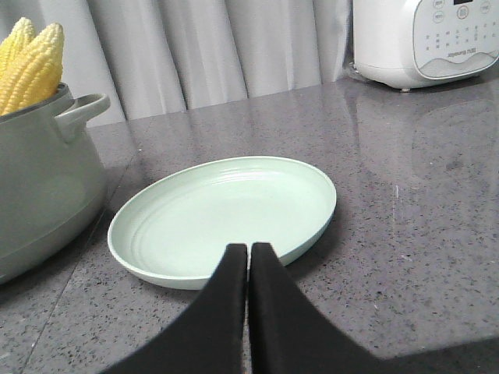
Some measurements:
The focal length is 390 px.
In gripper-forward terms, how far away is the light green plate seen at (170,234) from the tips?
Roughly 20.9 centimeters.
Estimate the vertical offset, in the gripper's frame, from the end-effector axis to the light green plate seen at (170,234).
Down by 10.4 centimeters.
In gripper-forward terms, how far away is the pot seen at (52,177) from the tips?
Roughly 20.7 centimeters.
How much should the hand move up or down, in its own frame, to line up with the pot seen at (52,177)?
Down by 4.8 centimeters.
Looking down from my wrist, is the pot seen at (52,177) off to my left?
Yes.
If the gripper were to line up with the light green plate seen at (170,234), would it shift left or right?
Left.
